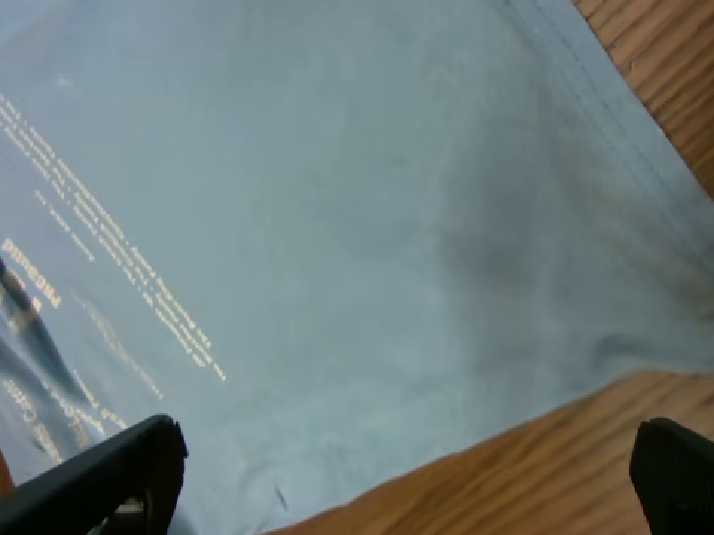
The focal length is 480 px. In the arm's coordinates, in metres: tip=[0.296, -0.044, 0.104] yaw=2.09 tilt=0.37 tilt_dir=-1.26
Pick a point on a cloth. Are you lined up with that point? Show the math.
Cloth: pixel (354, 228)
Where the gripper would land: (510, 261)
Gap right in the image ≈ -0.070 m
Gap up in the image ≈ 0.007 m
Image right, in the arm's axes = (cos(yaw), sin(yaw)) = (cos(2.09), sin(2.09)) = (-0.496, 0.868)
Image up, in the arm's axes = (-sin(yaw), cos(yaw)) = (-0.868, -0.496)
Move = gap right * image right + gap up * image up = -0.070 * (-0.496, 0.868) + 0.007 * (-0.868, -0.496) = (0.029, -0.064) m
Target = tip + move = (0.296, -0.044) + (0.029, -0.064) = (0.325, -0.108) m
Length of the move = sqrt(0.029^2 + (-0.064)^2) = 0.070 m
Lined up (within 0.02 m)? 0.070 >= 0.02, so no
